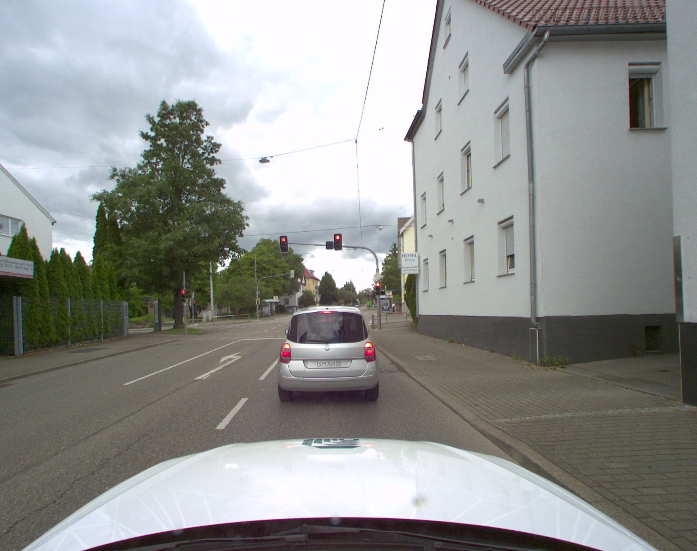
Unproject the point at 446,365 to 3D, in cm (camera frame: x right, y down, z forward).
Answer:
(226, 210, 814)

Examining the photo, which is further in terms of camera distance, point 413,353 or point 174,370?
point 413,353

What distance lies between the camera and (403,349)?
11.3 metres

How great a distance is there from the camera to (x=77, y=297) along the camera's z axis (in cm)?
1500

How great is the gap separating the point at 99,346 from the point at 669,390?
61.5ft

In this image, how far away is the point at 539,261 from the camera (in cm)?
794

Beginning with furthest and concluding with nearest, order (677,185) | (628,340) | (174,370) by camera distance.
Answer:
(174,370), (628,340), (677,185)

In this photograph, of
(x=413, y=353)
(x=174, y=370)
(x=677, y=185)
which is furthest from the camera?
(x=413, y=353)

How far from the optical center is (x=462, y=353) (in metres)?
9.98

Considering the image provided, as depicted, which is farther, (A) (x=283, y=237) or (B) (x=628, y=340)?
(A) (x=283, y=237)

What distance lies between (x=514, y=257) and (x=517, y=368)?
2.85 meters

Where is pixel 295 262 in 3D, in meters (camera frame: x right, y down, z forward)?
(-11.09, -2.38, 70.67)

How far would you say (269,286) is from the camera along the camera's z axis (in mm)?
62124

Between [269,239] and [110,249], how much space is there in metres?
49.4

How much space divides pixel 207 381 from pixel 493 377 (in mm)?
5805

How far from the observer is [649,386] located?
554 centimetres

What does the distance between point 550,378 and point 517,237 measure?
366 centimetres

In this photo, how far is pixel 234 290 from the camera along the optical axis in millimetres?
49693

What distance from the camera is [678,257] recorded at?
489 cm

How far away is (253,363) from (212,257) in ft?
67.6

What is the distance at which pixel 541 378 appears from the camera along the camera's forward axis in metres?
6.38

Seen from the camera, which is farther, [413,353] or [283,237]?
[283,237]

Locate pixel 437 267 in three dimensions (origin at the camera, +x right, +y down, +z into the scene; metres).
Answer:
(3.57, -0.27, 14.48)
